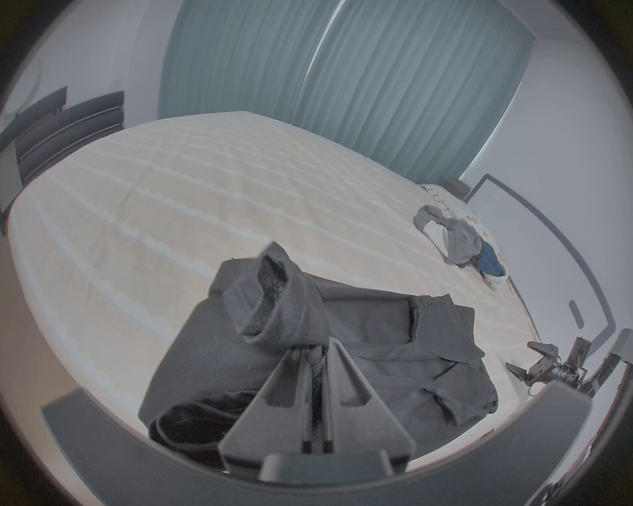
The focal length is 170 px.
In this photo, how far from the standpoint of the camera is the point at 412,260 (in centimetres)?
34.3

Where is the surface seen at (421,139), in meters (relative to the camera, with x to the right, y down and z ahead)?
(0.949, -1.021, 1.209)

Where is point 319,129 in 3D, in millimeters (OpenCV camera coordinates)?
(29, -1087, 1306)

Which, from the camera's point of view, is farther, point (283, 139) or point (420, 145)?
point (420, 145)

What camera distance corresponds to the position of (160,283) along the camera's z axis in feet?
0.45

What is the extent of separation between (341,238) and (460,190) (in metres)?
1.70

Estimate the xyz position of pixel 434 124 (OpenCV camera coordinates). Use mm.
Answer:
(1036, -1136, 1083)

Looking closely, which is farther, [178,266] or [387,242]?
[387,242]

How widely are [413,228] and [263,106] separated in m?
1.63

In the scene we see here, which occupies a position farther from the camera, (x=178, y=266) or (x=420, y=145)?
(x=420, y=145)

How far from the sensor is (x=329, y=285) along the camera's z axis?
0.663ft

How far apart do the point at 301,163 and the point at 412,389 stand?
57.5 cm

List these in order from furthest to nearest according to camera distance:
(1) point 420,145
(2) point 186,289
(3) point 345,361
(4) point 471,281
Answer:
(1) point 420,145 > (4) point 471,281 > (2) point 186,289 > (3) point 345,361

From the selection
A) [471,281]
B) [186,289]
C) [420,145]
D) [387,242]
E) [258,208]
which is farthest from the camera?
[420,145]

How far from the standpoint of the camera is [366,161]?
0.98 m

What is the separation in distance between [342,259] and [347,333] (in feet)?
0.38

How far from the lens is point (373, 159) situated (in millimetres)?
1415

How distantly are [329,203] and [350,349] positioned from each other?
0.30 meters

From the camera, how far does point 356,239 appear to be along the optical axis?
31.6cm

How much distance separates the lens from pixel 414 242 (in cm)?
41.0

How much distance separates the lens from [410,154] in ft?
4.34

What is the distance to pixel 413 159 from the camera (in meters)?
1.35

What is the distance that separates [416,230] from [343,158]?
1.723 ft
